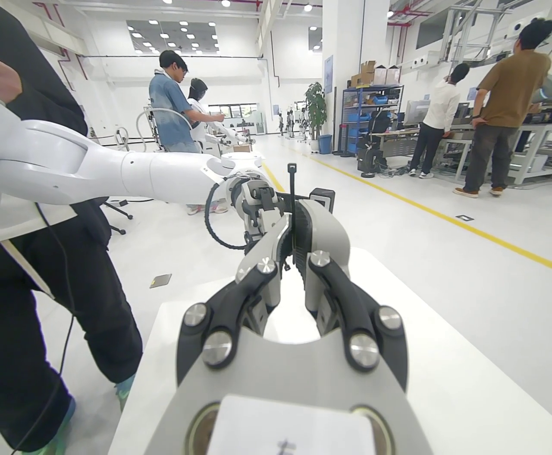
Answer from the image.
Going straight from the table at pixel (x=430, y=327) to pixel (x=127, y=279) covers 1.94 meters.
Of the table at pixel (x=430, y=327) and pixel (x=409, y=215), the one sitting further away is pixel (x=409, y=215).
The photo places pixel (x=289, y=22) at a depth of 5.69 meters.
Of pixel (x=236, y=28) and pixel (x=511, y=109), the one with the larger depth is pixel (x=236, y=28).
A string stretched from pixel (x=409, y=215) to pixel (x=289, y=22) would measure 6.80 meters.
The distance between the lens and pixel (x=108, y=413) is 0.78 meters.
